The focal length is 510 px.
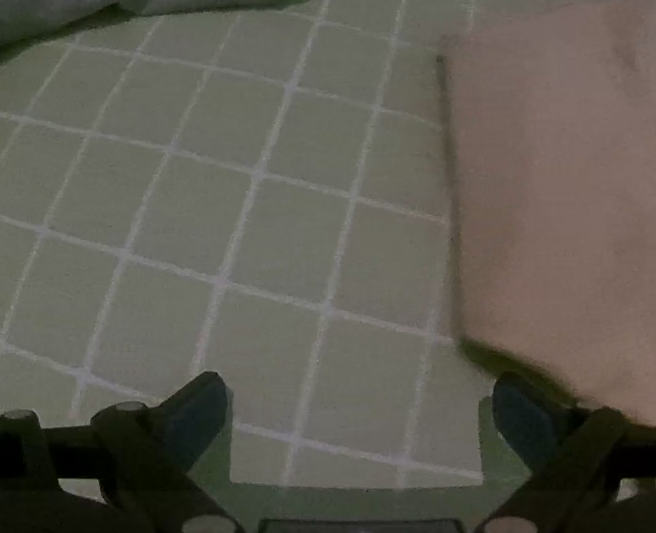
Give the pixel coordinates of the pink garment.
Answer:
(634, 201)

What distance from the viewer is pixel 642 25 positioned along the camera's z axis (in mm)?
278

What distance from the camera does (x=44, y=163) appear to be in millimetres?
191

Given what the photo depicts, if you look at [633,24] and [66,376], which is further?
[633,24]

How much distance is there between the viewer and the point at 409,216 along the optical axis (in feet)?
0.659

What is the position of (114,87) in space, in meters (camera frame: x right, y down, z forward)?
(-0.099, -0.081, 0.208)

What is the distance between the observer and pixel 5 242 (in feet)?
0.581

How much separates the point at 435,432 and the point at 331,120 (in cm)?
13.5

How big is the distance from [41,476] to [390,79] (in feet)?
0.701

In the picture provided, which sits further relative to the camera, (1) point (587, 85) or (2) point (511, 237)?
(1) point (587, 85)

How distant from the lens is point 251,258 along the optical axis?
0.615 ft

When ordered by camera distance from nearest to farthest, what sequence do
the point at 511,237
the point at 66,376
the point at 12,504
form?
the point at 12,504 → the point at 66,376 → the point at 511,237

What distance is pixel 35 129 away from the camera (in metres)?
0.196

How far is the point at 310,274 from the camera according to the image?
18.8 centimetres

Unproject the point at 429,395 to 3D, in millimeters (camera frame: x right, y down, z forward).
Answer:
(36, 47, 176)

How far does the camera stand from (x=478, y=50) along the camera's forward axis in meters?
0.243

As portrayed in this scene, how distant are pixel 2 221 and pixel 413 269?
17.0cm

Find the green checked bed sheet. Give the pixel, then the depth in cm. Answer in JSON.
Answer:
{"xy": [196, 201], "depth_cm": 19.3}

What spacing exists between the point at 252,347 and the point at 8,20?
20.0 centimetres
